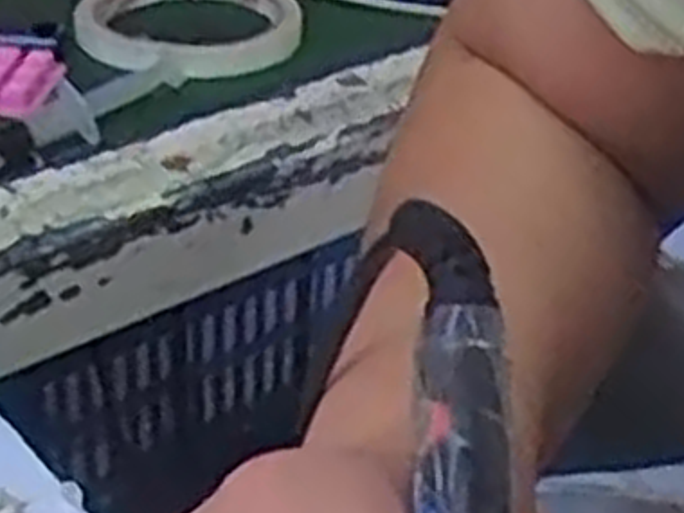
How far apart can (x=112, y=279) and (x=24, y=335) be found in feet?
0.120

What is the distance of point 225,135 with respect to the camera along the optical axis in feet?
1.714

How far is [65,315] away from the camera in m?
0.476

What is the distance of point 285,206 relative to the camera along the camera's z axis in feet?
1.718

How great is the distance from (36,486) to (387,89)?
24.8cm

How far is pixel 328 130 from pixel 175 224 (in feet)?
0.253

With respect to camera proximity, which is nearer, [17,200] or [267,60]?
[17,200]

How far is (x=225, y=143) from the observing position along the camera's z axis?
0.518 m

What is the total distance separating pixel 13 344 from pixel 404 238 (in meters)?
0.253

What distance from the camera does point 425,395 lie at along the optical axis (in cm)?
21.2

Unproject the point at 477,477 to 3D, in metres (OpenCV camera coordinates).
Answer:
(0.020, 0.033, 0.204)

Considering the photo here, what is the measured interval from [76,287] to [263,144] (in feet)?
0.304

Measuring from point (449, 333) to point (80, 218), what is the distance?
278 mm

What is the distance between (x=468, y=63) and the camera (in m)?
0.406

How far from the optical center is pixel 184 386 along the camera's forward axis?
1034 mm

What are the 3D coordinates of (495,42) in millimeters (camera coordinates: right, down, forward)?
(44, -61, 394)

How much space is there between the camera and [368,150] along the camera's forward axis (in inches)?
21.25

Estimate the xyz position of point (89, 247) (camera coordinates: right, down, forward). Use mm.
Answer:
(-86, -3, 470)

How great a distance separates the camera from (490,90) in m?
0.395
